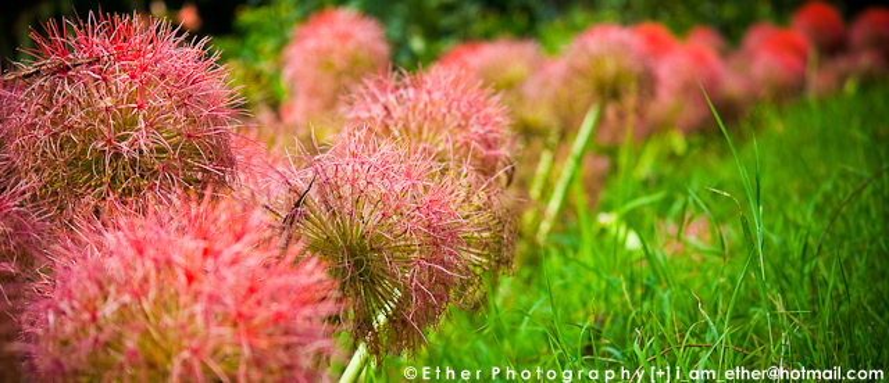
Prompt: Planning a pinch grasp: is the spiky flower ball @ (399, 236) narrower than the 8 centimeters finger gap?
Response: no

